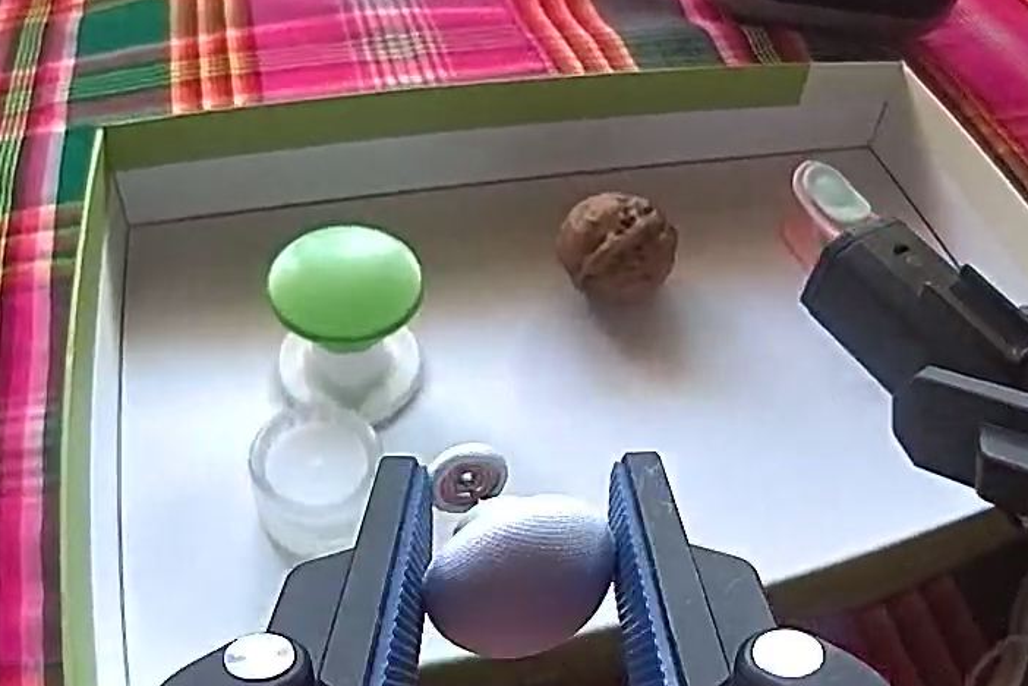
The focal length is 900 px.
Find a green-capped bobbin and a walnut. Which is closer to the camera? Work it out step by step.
Green-capped bobbin: at (340, 283), depth ≈ 18.6 cm
Walnut: at (617, 244), depth ≈ 21.4 cm
Compare the depths: 18.6 < 21.4
Closer to the camera: green-capped bobbin
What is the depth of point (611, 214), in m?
0.217
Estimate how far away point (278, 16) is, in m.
0.313
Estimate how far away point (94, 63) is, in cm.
28.7
